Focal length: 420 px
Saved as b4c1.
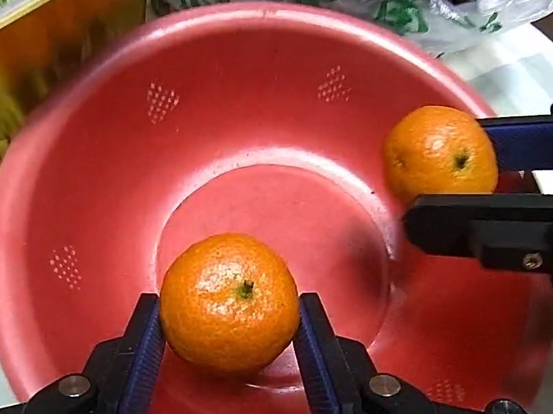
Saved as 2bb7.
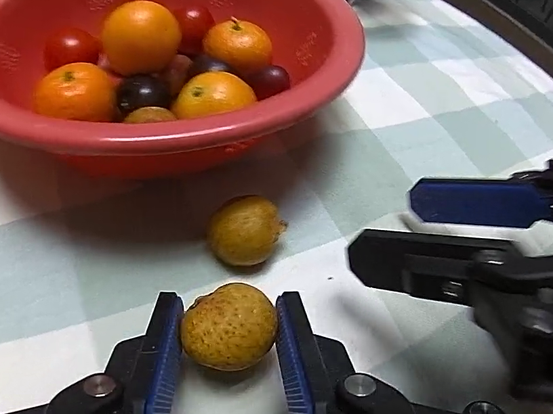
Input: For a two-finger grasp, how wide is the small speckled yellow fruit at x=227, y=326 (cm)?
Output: 2.8
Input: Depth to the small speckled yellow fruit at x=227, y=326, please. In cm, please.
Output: 10.9
